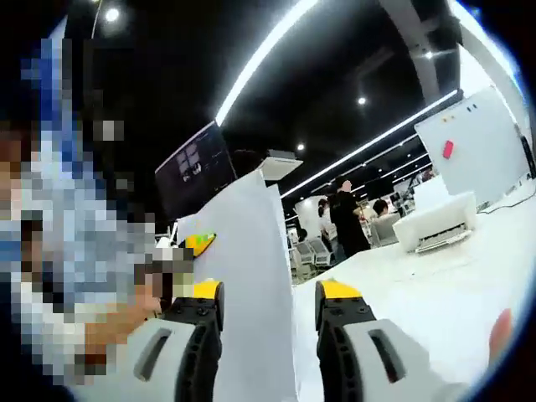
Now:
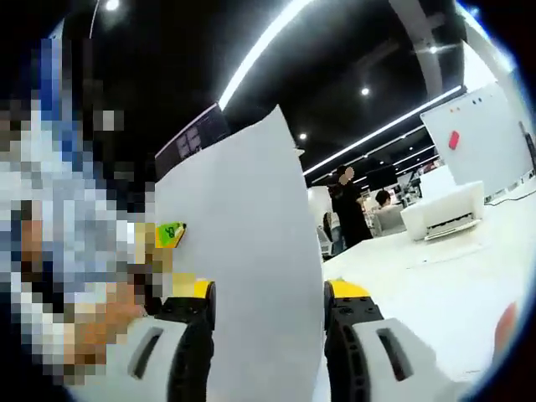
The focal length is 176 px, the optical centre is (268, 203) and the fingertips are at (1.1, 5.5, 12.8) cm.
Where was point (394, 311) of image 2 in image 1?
[387, 314]
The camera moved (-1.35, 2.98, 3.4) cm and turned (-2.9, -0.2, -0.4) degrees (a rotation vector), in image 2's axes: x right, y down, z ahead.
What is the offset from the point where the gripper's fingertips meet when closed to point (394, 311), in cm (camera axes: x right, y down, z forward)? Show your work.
Same point in image 1: (387, 314)
Lens distortion: too large to triangulate
Depth ≈ 20.8 cm
Right of the camera ≈ 22.5 cm
Down from the camera ≈ 19.2 cm
Offset = (right, down, depth) − fingertips = (22.5, 19.2, 20.8) − (1.1, 5.5, 12.8) = (21.4, 13.7, 8.0) cm
Between the fingers? no
